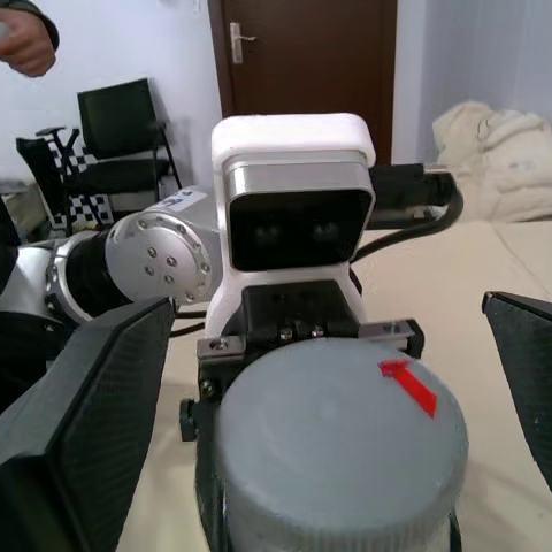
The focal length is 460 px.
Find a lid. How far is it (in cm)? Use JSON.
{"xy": [335, 460], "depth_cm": 7.4}
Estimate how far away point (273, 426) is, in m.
0.080
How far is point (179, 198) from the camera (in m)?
0.257
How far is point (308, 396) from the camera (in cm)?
8.8
